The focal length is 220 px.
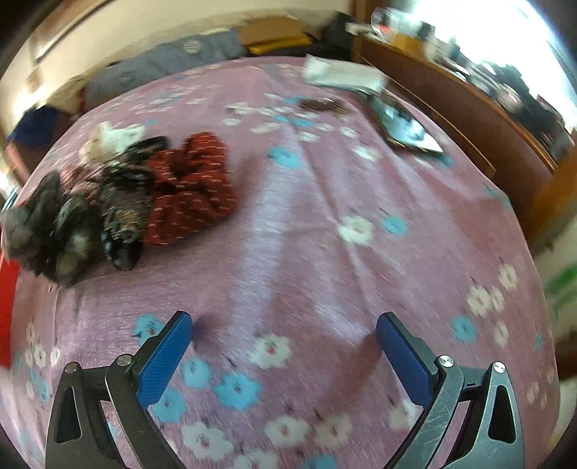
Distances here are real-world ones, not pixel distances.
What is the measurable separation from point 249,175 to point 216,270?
8.7cm

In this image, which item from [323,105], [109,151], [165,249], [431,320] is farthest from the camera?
[323,105]

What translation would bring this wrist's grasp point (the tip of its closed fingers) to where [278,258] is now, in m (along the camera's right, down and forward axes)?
(-0.005, -0.031, 0.009)

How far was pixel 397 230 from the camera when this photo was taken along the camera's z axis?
0.150m

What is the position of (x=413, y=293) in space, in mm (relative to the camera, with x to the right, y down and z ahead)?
(84, 29, 126)

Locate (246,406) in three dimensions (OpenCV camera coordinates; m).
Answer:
(-0.020, 0.083, 0.094)

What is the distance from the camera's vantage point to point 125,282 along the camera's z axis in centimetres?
12.9

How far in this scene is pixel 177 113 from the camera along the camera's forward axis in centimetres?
26.1

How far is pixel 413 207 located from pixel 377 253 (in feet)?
0.205

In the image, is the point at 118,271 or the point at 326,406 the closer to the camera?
the point at 326,406

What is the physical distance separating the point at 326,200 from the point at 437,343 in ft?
0.428

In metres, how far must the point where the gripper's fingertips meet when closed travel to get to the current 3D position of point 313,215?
0.069

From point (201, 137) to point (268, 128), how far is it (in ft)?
0.292

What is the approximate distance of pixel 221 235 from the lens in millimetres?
147

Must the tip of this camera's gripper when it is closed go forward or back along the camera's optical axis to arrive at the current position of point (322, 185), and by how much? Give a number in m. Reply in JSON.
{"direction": "forward", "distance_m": 0.042}

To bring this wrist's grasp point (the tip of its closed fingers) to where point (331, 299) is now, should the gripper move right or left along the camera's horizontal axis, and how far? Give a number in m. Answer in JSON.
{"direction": "right", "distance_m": 0.026}

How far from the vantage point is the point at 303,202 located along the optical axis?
0.161 metres

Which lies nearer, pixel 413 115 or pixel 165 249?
pixel 165 249

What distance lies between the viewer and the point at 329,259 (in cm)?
13.8

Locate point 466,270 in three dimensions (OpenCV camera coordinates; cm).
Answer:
(14.4, 1.7, 13.1)

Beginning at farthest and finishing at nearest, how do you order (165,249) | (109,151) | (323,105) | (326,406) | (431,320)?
(323,105) → (109,151) → (165,249) → (431,320) → (326,406)

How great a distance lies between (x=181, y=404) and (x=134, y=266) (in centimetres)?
10.1

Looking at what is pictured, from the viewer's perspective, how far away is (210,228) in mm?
150

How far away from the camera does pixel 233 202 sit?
0.138 metres

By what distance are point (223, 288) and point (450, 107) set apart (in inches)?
21.27

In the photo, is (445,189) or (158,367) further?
(445,189)

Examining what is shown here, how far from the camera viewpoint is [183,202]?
0.426ft
